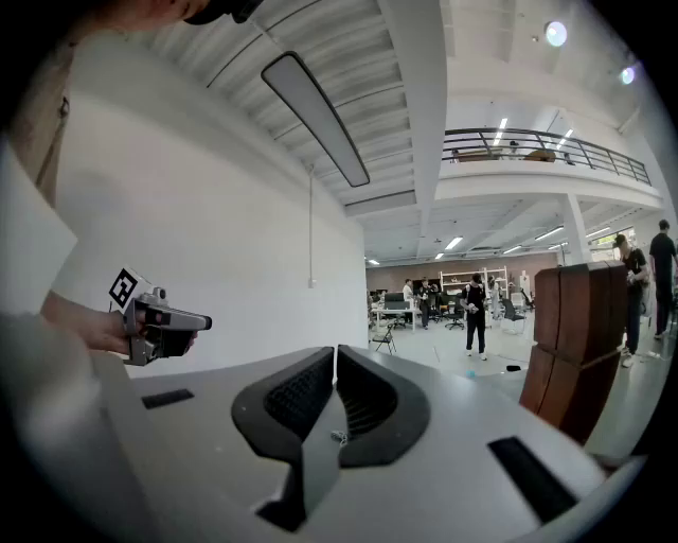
1. Is it more than 3 m from the camera to the surface at <481, 190>?
no
2. whats closer to the camera the surface at <337, 139> or the surface at <474, 217>
surface at <337, 139>
3. Assess if the surface at <342, 173> is at a larger distance from the camera than the surface at <434, 309>.
no
4. is the camera less than 0.4 m away from the surface at <231, 343>
no
